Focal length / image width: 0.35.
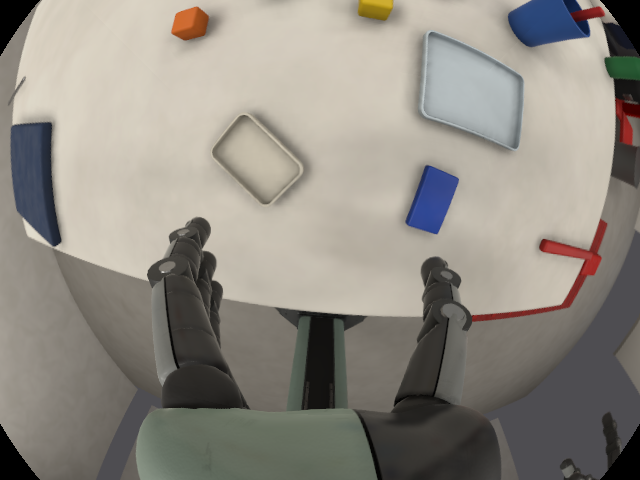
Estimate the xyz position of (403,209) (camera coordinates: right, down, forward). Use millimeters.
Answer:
(95, -35, 238)

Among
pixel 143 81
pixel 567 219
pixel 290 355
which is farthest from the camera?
pixel 290 355

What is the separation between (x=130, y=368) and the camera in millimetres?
2365

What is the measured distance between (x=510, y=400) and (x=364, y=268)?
6140 mm

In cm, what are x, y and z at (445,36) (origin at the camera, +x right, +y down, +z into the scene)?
(13.3, -21.5, 13.7)

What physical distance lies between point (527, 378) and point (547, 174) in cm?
496.5

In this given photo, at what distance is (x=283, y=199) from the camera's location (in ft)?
0.783

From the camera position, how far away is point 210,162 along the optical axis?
222 mm

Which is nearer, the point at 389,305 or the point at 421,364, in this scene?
the point at 421,364

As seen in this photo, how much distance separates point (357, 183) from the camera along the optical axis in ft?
0.749

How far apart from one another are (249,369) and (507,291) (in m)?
2.155

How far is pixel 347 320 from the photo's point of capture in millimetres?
1108

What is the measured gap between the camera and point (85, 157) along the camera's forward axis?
20.7 centimetres

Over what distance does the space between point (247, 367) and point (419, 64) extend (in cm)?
228.5

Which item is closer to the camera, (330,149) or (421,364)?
(421,364)

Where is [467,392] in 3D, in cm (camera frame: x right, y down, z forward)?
(209.2, 216.3, 213.3)

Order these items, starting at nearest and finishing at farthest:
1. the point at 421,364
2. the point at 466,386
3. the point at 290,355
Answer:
the point at 421,364 → the point at 290,355 → the point at 466,386

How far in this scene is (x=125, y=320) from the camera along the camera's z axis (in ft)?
5.617

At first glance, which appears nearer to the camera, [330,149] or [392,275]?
[330,149]

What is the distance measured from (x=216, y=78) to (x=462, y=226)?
0.341m

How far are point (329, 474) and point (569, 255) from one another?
53.2 cm

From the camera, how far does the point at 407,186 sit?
0.227m

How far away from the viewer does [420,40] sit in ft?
0.501
